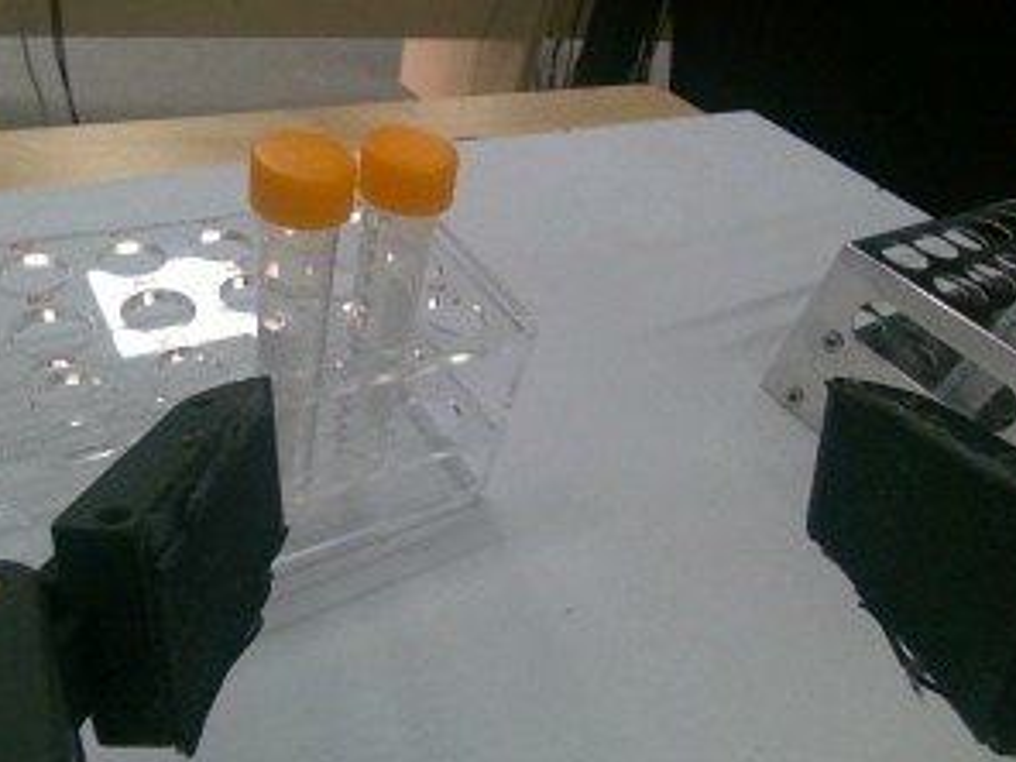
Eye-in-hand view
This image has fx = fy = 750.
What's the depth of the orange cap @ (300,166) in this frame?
about 5.6 inches
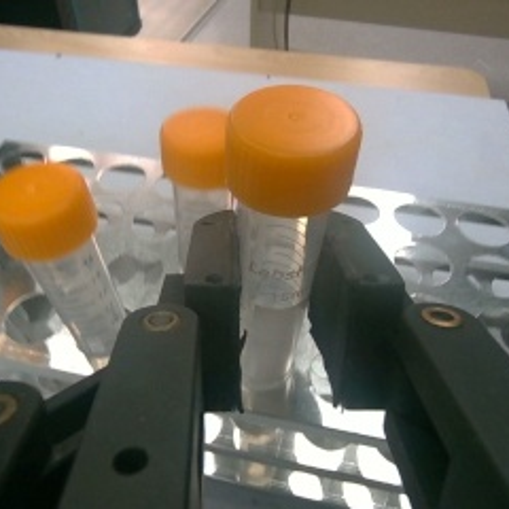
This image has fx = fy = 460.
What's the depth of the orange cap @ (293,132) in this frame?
about 2.3 inches
